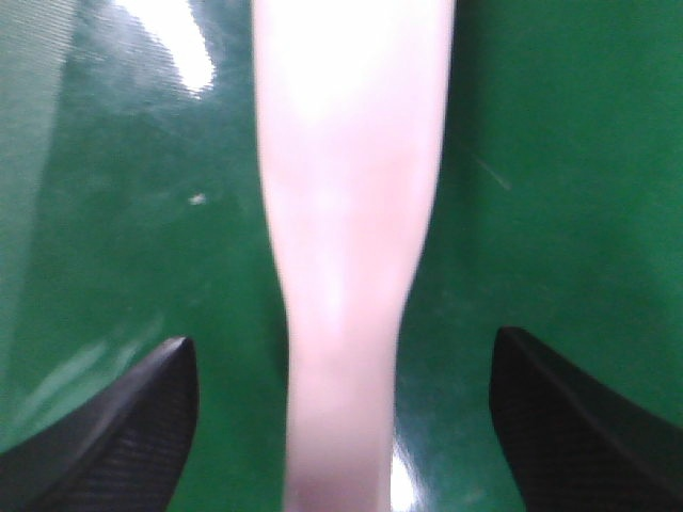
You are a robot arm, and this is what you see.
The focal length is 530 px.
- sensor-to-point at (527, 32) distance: 0.161 m
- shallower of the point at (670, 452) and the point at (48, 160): The point at (670, 452)
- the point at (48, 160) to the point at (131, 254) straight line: 0.038 m
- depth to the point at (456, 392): 0.193 m
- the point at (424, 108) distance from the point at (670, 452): 0.072 m
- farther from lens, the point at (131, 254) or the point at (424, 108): The point at (131, 254)
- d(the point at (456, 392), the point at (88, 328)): 0.131 m
